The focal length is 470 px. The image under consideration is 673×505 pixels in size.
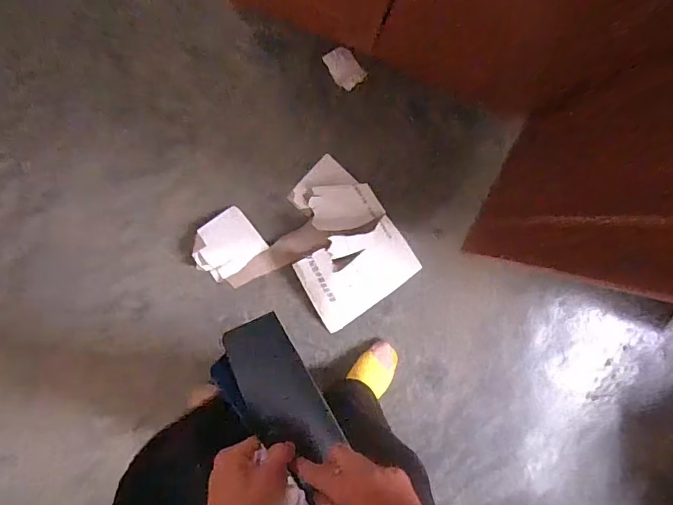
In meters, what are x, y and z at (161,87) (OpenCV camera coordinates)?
(-0.377, -0.356, 1.020)

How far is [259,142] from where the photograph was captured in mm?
1035

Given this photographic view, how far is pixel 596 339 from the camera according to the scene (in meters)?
1.098

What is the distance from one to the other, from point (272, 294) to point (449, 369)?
0.440m

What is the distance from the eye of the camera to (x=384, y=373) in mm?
1046

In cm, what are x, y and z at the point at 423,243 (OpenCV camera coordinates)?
(19.8, -2.0, 107.9)

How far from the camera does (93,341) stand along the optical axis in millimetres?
1052

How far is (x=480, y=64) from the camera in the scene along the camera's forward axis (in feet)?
3.179

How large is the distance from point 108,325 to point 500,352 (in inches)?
35.08

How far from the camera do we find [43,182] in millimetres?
1030

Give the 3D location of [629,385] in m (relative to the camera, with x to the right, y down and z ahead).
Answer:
(0.683, 0.311, 1.105)

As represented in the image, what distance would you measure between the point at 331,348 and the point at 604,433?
2.254 feet

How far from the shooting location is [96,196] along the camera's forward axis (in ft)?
3.343

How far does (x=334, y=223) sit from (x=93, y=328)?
0.581 meters

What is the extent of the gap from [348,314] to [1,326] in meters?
0.770

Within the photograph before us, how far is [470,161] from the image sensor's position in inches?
40.42

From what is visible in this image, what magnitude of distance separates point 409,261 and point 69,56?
0.851 meters

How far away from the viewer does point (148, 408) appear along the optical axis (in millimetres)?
1046
